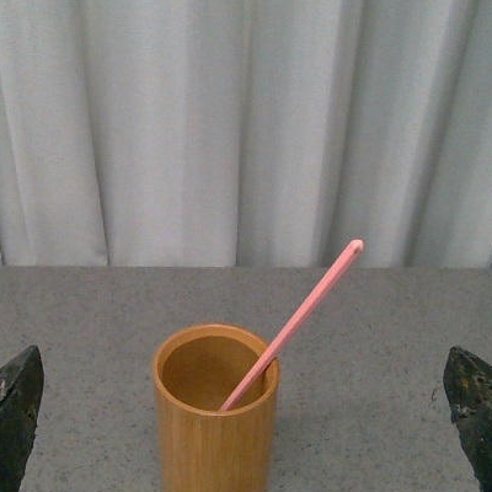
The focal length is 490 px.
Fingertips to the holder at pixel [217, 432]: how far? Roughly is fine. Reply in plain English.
Around 20 cm, I'd say.
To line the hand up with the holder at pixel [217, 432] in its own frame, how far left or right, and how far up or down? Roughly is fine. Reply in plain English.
Shift 1 cm right and 16 cm down.
